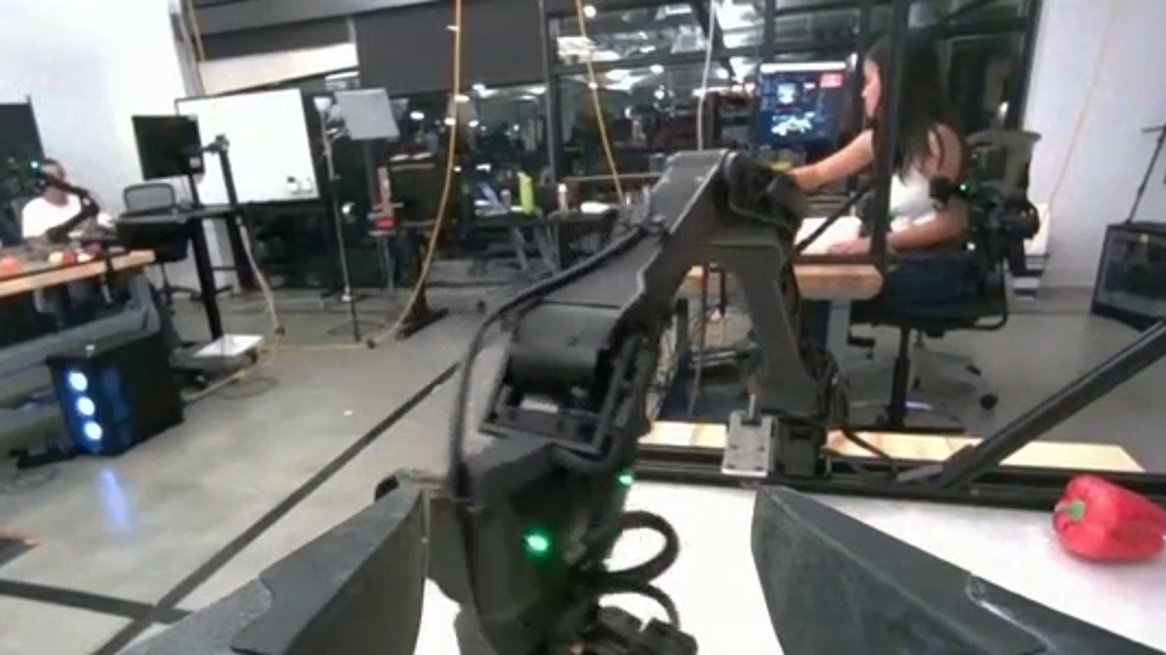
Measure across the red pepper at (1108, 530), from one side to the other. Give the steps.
Physical size: about 6.6 cm
Edge pixels: (1096, 560), (1126, 489)
Size in pixels = sqrt((1126 - 1096)^2 + (560 - 489)^2) = 77 px
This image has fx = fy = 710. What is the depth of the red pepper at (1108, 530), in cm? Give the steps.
Distance from the camera = focal length * physical size / size in pixels = 710 * 6.6 / 77 = 60.9 cm
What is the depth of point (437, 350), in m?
4.438
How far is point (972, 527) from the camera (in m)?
0.692
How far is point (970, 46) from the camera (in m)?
4.227
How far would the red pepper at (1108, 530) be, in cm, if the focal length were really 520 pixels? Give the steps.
Distance from the camera = focal length * physical size / size in pixels = 520 * 6.6 / 77 = 44.6 cm
